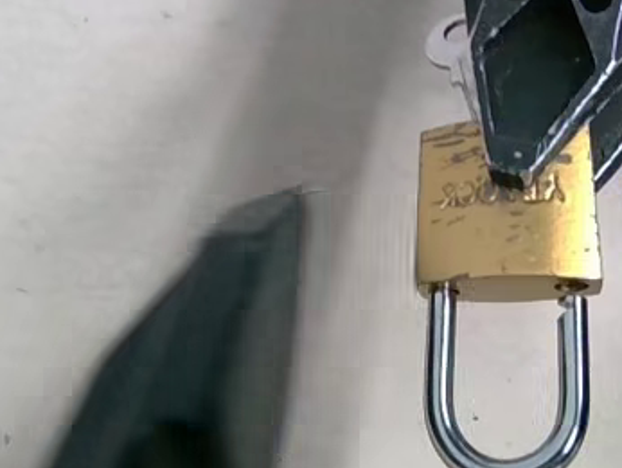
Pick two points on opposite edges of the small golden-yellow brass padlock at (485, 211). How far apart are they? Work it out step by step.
Physical span ≈ 2.3 cm
Edges: (419, 211), (595, 211)
Apparent span = 595 - 419 = 176 px
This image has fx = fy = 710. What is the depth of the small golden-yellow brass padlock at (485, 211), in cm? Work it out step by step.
Distance from the camera = focal length × physical span / apparent span = 710 × 2.3 / 176 = 9.3 cm
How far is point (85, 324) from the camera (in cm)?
15.4
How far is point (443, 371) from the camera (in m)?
0.091
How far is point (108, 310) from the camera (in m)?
0.158
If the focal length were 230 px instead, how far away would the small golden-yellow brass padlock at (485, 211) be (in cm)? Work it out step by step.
Distance from the camera = focal length × physical span / apparent span = 230 × 2.3 / 176 = 3.0 cm
